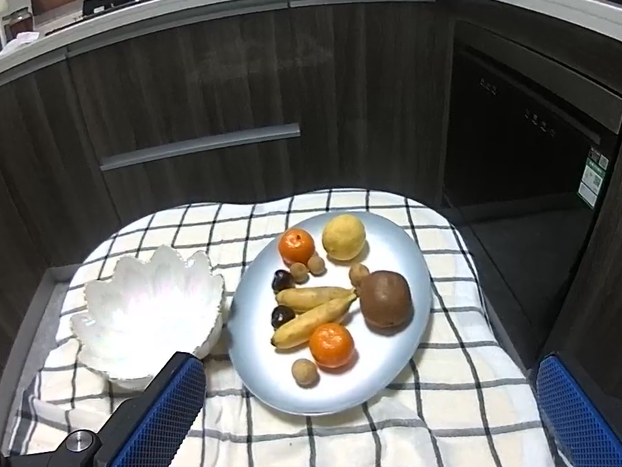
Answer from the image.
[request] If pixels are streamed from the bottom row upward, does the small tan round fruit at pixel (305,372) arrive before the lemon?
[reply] yes
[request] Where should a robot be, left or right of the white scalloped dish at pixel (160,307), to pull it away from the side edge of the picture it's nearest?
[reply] right
